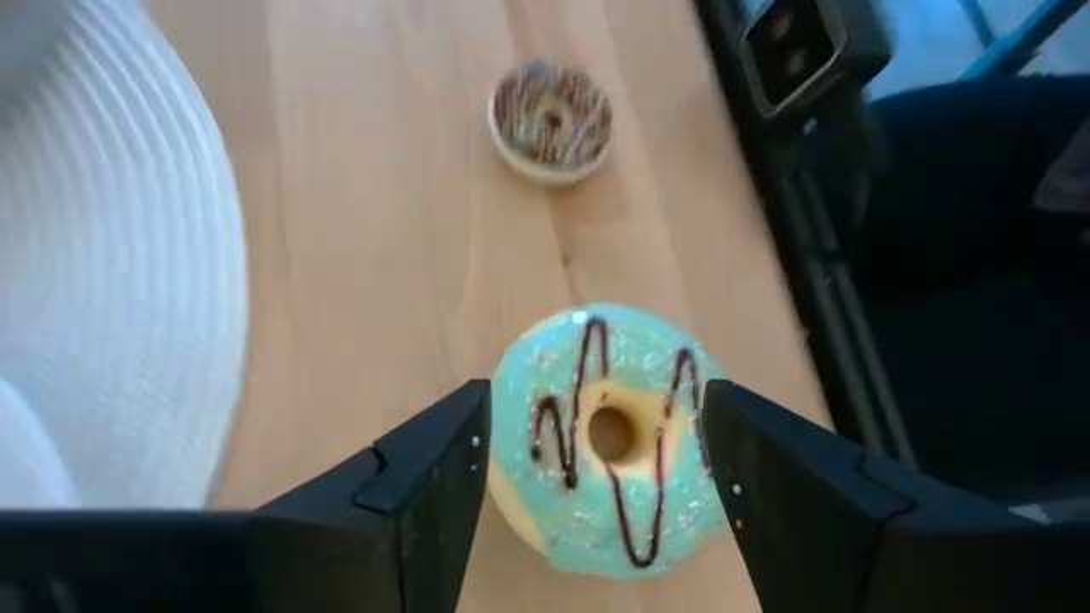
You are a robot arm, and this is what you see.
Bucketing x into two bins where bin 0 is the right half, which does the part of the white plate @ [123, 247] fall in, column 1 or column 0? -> column 1
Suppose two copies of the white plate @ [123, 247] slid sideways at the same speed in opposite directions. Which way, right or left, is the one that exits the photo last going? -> right
